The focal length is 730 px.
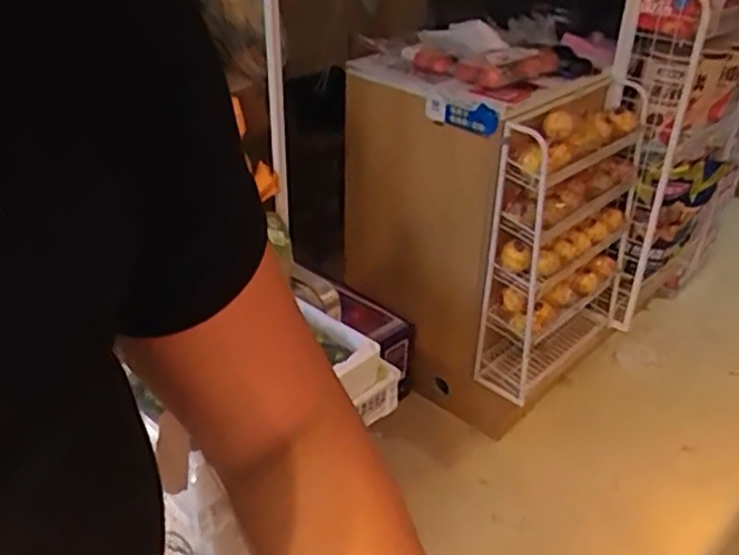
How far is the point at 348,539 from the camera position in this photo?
325 mm

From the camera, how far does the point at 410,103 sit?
1.627m

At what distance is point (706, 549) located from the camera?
1.603 metres

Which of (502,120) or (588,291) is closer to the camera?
(502,120)

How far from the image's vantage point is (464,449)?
1787mm

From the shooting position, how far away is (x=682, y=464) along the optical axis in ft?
5.876

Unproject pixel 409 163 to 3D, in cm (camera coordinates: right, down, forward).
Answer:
(9.2, -26.5, 169.1)

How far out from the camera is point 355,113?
1.807 meters

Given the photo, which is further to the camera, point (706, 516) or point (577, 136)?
point (706, 516)

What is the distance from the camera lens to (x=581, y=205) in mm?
1579

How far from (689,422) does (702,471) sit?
0.482ft

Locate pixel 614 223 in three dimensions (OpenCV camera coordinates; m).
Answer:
(0.601, -0.132, 1.783)

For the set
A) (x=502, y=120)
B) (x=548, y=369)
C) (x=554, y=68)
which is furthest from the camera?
(x=548, y=369)

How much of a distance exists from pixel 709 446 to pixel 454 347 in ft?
2.194

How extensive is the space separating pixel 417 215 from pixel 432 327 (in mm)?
295

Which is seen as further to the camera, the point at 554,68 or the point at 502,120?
the point at 554,68

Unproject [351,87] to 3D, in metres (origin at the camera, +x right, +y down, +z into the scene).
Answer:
(-0.045, -0.469, 1.801)

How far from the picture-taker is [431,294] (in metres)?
1.793

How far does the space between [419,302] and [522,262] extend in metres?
0.351

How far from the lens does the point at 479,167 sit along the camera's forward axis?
5.031 ft

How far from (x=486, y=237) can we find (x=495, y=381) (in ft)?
1.201

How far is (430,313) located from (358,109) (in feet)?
1.752

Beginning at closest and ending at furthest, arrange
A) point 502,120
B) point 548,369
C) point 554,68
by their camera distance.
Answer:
point 502,120 < point 554,68 < point 548,369
